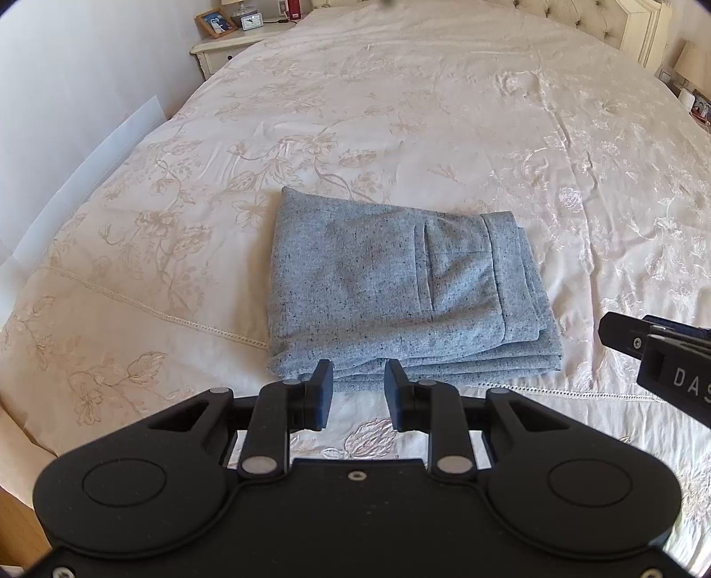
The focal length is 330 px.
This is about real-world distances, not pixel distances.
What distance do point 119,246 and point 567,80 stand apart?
4.068ft

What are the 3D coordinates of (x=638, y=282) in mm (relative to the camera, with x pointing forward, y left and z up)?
(354, -401, 18)

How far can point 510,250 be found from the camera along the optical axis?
34.0 cm

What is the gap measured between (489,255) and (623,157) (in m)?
0.558

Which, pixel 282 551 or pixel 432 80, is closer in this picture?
pixel 282 551

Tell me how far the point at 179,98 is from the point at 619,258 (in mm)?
1880

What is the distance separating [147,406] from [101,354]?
103 millimetres

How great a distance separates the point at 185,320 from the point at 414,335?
9.54 inches

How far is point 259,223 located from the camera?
1.297ft

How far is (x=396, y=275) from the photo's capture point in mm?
331

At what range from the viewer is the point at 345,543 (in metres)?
0.042

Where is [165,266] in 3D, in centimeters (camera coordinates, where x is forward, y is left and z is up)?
(36.2, 24.6, 3.6)

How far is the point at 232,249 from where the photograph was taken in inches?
14.73

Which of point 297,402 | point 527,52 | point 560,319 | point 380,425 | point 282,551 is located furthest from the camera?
point 527,52

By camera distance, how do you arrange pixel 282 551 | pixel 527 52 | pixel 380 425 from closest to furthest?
pixel 282 551
pixel 380 425
pixel 527 52

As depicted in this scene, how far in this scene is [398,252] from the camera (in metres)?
0.340

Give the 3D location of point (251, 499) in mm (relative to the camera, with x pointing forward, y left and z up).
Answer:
(50, 20, -38)

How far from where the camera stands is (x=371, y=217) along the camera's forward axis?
374 mm

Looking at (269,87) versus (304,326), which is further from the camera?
(269,87)

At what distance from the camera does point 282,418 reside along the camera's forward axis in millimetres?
80

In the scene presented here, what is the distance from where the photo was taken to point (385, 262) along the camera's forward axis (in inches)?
13.21

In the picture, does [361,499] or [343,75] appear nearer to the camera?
[361,499]

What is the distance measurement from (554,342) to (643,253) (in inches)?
11.63
